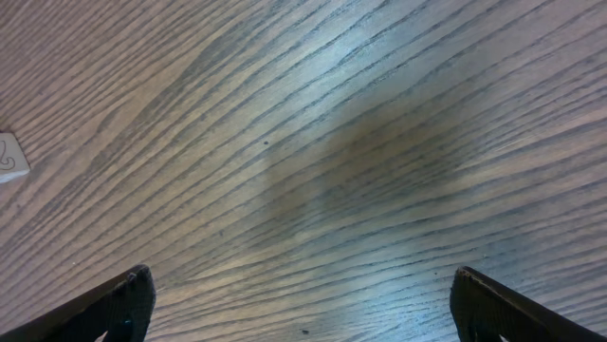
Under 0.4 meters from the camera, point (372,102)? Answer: Yes.
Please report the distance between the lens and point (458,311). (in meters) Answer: The camera is 0.091 meters from point (458,311).
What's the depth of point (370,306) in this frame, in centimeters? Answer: 18.1 centimeters from the camera.
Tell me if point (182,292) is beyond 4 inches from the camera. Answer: Yes.
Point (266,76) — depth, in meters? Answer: 0.165 meters, roughly.
